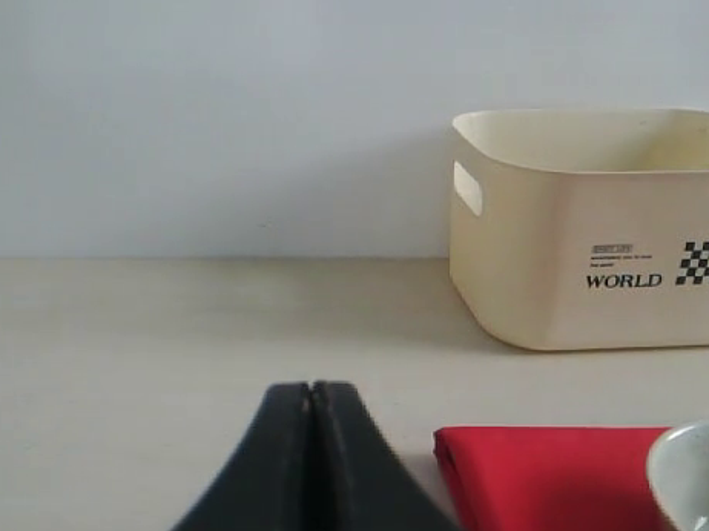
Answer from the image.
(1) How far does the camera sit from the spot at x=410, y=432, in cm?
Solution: 44.5 cm
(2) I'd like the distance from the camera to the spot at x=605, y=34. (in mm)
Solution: 593 mm
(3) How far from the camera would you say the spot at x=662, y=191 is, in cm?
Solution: 46.8 cm
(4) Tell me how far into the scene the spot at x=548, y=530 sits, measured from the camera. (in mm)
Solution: 344 mm
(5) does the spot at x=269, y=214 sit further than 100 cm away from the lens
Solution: no
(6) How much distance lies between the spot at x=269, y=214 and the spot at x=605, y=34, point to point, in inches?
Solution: 11.9 in
